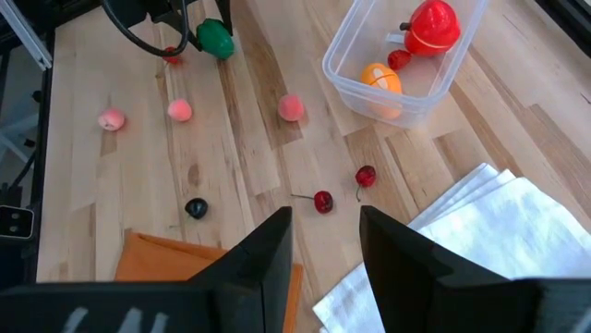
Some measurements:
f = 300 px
Operator: What depth does the camera see the point at <248, 273> at? Use a full sentence.
Robot: Relative to the camera, the point at <248, 273> sits at a depth of 60 mm.
Operator: How far away does the point at <529, 17> sit from the point where this was shot? Use a full sentence.
Robot: The distance from the camera to the point at <529, 17> is 353 mm.
Operator: Is the point at <506, 145> farther from the camera than the point at <157, 133>, or is it the other way around? Use a full sentence.
Robot: As for the point at <506, 145> and the point at <157, 133>, the farther away is the point at <157, 133>.
Operator: Depth-wise, which is further back, the point at <424, 288> or the point at <379, 202>? Use a full sentence.
Robot: Comparing the point at <424, 288> with the point at <379, 202>, the object at greater depth is the point at <379, 202>.
